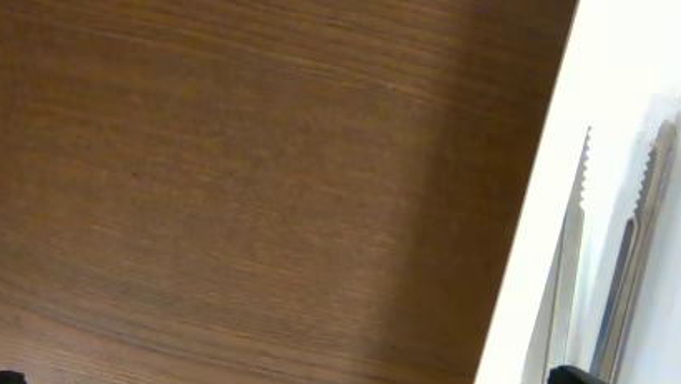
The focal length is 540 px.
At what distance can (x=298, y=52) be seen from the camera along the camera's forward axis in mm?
287

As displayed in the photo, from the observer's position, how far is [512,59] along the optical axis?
0.289 m

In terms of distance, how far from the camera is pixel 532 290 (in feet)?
0.786

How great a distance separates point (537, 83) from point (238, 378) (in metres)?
0.221

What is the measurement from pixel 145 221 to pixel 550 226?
0.660 feet

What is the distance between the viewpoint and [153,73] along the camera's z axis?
28.5 cm

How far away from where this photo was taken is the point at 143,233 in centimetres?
28.5

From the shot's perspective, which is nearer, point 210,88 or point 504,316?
point 504,316

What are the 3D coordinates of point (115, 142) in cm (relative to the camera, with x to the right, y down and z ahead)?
(-12.3, -2.7, 28.5)

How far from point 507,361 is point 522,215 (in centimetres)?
6.4

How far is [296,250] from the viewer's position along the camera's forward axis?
0.287 m

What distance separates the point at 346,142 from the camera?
0.944 ft

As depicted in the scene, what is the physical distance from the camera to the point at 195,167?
0.286 metres

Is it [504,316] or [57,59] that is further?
[57,59]

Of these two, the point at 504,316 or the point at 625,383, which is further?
the point at 625,383

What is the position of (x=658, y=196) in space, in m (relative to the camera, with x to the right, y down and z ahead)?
(0.157, 0.003, 0.282)

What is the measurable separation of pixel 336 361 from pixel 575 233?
141mm

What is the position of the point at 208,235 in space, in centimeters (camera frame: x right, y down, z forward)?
(-7.2, 2.3, 28.6)

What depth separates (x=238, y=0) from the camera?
0.940 feet

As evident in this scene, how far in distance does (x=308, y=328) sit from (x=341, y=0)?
6.86 inches

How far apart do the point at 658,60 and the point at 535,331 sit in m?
0.143
